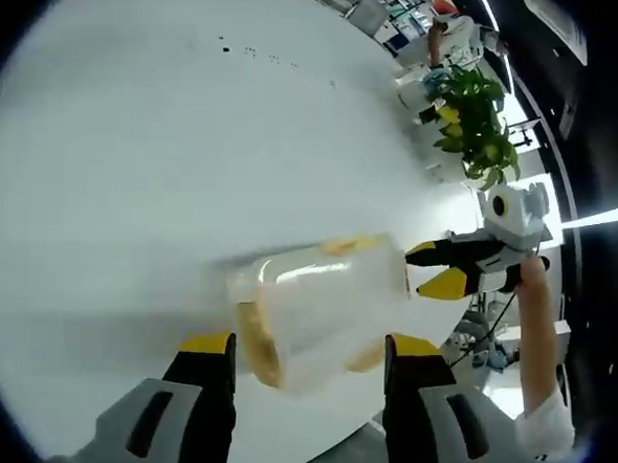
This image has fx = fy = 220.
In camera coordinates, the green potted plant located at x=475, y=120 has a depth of 371 millimeters.
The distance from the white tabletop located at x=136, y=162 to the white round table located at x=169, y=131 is 45 millimeters.
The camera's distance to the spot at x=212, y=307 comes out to 171 millimeters.
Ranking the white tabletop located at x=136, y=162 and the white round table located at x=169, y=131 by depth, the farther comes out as the white round table.
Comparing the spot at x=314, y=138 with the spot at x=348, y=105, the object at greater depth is the spot at x=348, y=105.
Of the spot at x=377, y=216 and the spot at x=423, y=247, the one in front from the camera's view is the spot at x=423, y=247.
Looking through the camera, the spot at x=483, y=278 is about 161 millimeters away.
